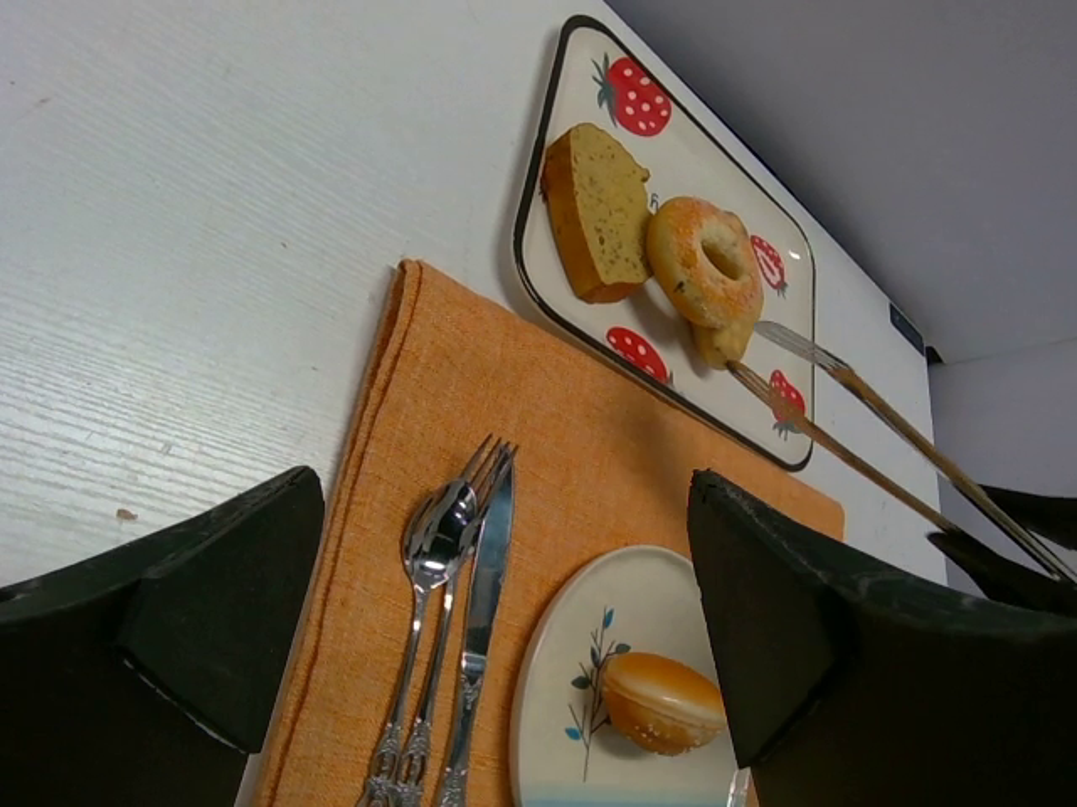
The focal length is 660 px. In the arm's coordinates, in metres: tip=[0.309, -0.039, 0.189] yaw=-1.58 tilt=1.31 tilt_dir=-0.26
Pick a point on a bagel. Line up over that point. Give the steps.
Bagel: at (700, 256)
Where the gripper would land: (237, 550)
Offset right in the picture ≈ 0.251 m
Offset up in the picture ≈ 0.209 m
Picture right, in the arm's axes = (cos(yaw), sin(yaw)) = (cos(-1.58), sin(-1.58)) = (-0.009, -1.000)
Picture up, in the arm's axes = (-sin(yaw), cos(yaw)) = (1.000, -0.009)
Move = offset right * picture right + offset up * picture up = 0.251 * (-0.009, -1.000) + 0.209 * (1.000, -0.009) = (0.207, -0.253) m
New position = tip + move = (0.309, -0.039) + (0.207, -0.253) = (0.516, -0.292) m
Length of the move = sqrt(0.207^2 + (-0.253)^2) = 0.327 m
Lined up to begin with (within 0.02 m)? 0.327 >= 0.02, so no
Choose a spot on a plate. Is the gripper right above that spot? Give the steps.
Plate: at (633, 597)
Where the gripper would land: (237, 550)
Offset right in the picture ≈ 0.235 m
Offset up in the picture ≈ -0.011 m
Picture right, in the arm's axes = (cos(yaw), sin(yaw)) = (cos(-1.58), sin(-1.58)) = (-0.009, -1.000)
Picture up, in the arm's axes = (-sin(yaw), cos(yaw)) = (1.000, -0.009)
Move = offset right * picture right + offset up * picture up = 0.235 * (-0.009, -1.000) + (-0.011) * (1.000, -0.009) = (-0.013, -0.235) m
New position = tip + move = (0.309, -0.039) + (-0.013, -0.235) = (0.296, -0.274) m
Length of the move = sqrt((-0.013)^2 + (-0.235)^2) = 0.235 m
Lined up (within 0.02 m)? 0.235 >= 0.02, so no
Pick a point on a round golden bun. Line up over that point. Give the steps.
Round golden bun: at (663, 705)
Where the gripper would land: (237, 550)
Offset right in the picture ≈ 0.205 m
Offset up in the picture ≈ -0.067 m
Picture right, in the arm's axes = (cos(yaw), sin(yaw)) = (cos(-1.58), sin(-1.58)) = (-0.009, -1.000)
Picture up, in the arm's axes = (-sin(yaw), cos(yaw)) = (1.000, -0.009)
Move = offset right * picture right + offset up * picture up = 0.205 * (-0.009, -1.000) + (-0.067) * (1.000, -0.009) = (-0.069, -0.204) m
New position = tip + move = (0.309, -0.039) + (-0.069, -0.204) = (0.240, -0.243) m
Length of the move = sqrt((-0.069)^2 + (-0.204)^2) = 0.215 m
Lined up to begin with (within 0.02 m)? 0.215 >= 0.02, so no
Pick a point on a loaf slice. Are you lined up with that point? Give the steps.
Loaf slice: at (593, 180)
Where the gripper would land: (237, 550)
Offset right in the picture ≈ 0.181 m
Offset up in the picture ≈ 0.252 m
Picture right, in the arm's axes = (cos(yaw), sin(yaw)) = (cos(-1.58), sin(-1.58)) = (-0.009, -1.000)
Picture up, in the arm's axes = (-sin(yaw), cos(yaw)) = (1.000, -0.009)
Move = offset right * picture right + offset up * picture up = 0.181 * (-0.009, -1.000) + 0.252 * (1.000, -0.009) = (0.250, -0.183) m
New position = tip + move = (0.309, -0.039) + (0.250, -0.183) = (0.559, -0.222) m
Length of the move = sqrt(0.250^2 + (-0.183)^2) = 0.310 m
Lined up (within 0.02 m)? 0.310 >= 0.02, so no
